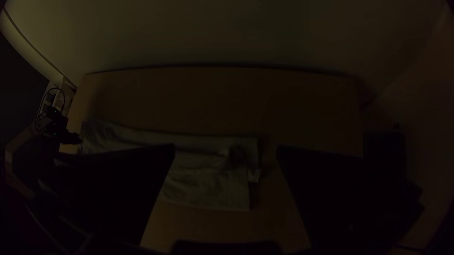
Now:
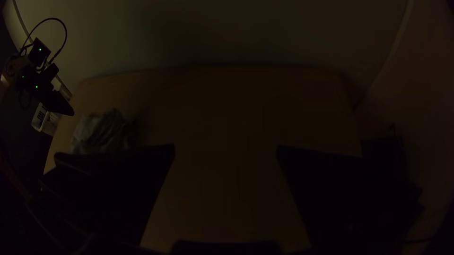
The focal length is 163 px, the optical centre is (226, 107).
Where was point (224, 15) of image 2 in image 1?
[241, 17]
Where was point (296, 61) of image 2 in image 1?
[314, 67]
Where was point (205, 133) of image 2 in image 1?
[219, 148]
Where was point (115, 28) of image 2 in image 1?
[114, 27]
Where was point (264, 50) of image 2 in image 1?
[282, 54]
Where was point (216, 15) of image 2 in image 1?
[231, 16]
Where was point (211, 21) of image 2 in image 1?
[225, 22]
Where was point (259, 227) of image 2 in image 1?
[265, 235]
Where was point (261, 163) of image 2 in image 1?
[272, 180]
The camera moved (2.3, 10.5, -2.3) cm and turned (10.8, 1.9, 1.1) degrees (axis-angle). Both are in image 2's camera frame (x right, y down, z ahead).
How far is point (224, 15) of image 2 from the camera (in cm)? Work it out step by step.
In image 1: (241, 17)
Lens distortion: too large to triangulate
Depth by eye: about 37.8 cm
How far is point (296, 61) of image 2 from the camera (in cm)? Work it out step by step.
In image 1: (314, 67)
Lens distortion: too large to triangulate
Depth by eye: about 47.8 cm
